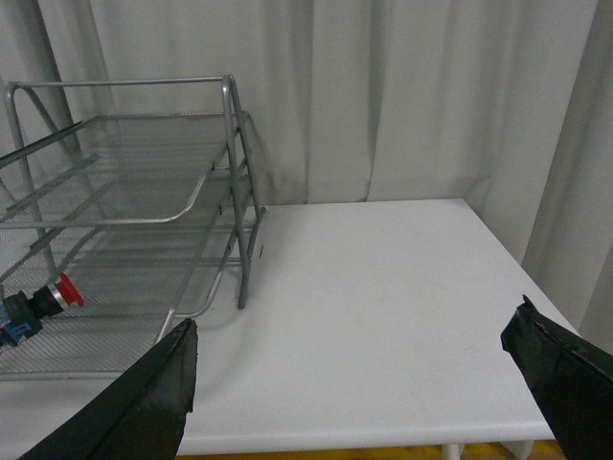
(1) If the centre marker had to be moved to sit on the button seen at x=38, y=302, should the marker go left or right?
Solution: left
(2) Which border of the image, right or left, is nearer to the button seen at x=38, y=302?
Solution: left
